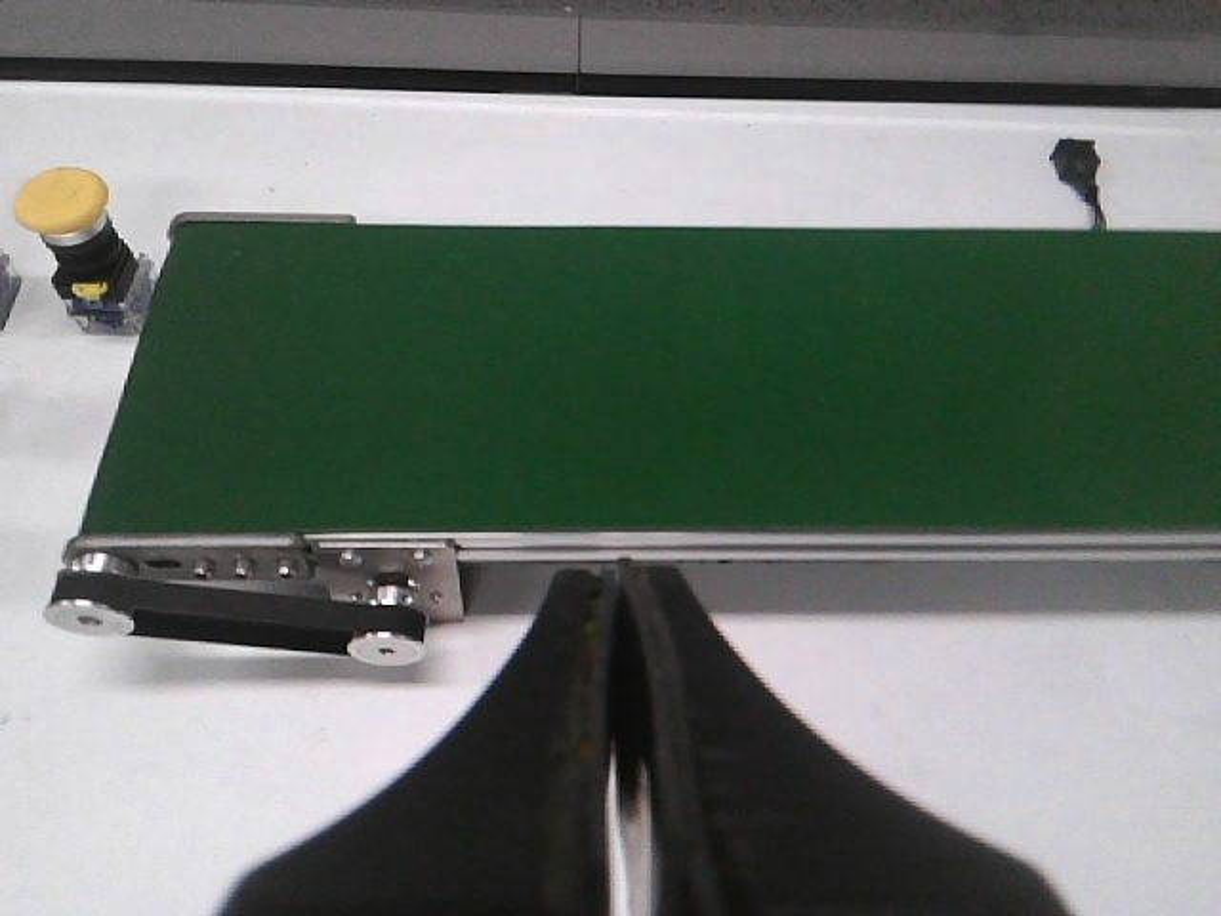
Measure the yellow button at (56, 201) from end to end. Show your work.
Real span ~ 3.8 cm
Edge pixels: (16, 201), (107, 201)
Span in pixels = 107 - 16 = 91 px
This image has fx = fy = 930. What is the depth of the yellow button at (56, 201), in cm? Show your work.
Depth = focal length * real span / span in pixels = 930 * 3.8 / 91 = 38.8 cm
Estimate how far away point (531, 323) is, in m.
0.382
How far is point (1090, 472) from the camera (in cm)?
35.1
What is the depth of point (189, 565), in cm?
32.6
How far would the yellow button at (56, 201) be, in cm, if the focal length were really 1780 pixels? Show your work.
Depth = focal length * real span / span in pixels = 1780 * 3.8 / 91 = 74.3 cm
